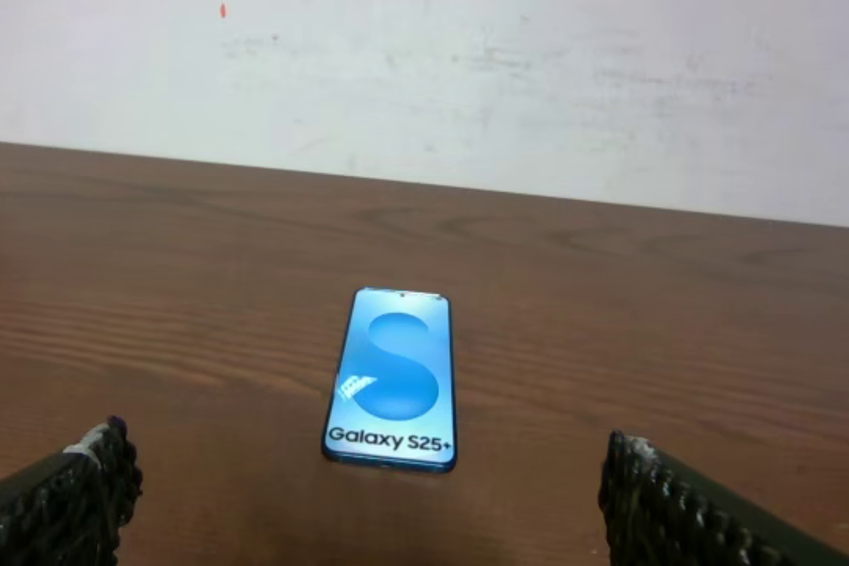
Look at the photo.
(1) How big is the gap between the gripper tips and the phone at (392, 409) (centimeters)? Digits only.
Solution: 21.3
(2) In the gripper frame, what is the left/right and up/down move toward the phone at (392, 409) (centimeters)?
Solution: right 1.1 and down 12.9
